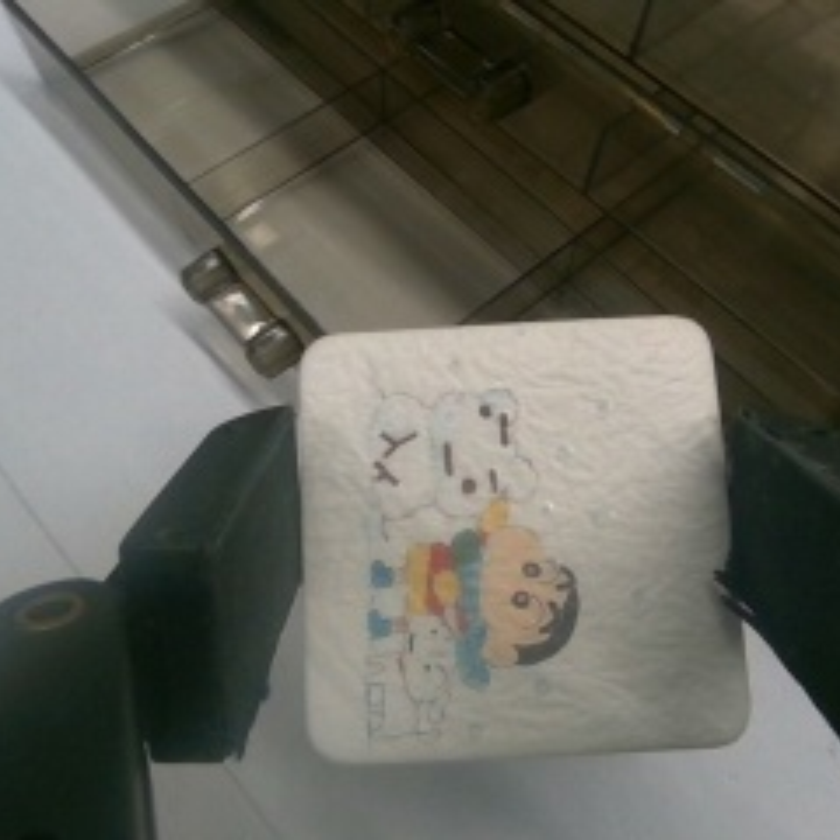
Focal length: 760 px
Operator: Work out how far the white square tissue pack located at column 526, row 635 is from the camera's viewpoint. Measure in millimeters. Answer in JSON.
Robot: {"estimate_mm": 85}
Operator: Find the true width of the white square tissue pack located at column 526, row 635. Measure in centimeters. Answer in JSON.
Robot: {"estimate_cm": 4.9}
